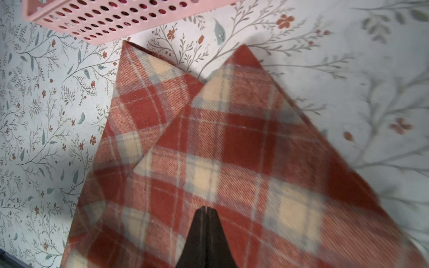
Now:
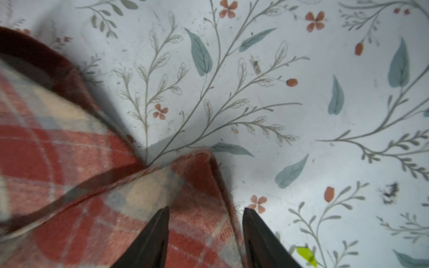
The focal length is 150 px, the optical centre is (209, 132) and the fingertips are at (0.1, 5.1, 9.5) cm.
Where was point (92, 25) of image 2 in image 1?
[362, 26]
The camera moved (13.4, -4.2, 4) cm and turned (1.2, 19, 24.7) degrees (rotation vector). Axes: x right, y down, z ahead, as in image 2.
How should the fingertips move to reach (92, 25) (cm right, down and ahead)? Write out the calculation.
In image 1: (362, 26)
Lens distortion: small
Corrected for the turn = (362, 26) rotated by (-1.2, -19, -24.7) degrees = (242, 15)
Disparity in x = 242 - 92 = 150 px
Pixels from centre = 242 - 209 = 33 px
Depth = (focal length * move right - pixels from centre * move ahead) / disparity = (150 * 13.4 - 33 * 4) / 150 = (2010 - 132) / 150 = 1878 / 150 = 12.5 cm
Right of the camera: about -9.7 cm
Down from the camera: about -8.3 cm
From the fingertips = (right, down, depth) - fingertips = (-9.7, -8.3, 12.5) - (0.1, 5.1, 9.5) = (-9.8, -13.4, 3.0) cm
Between the fingers? no
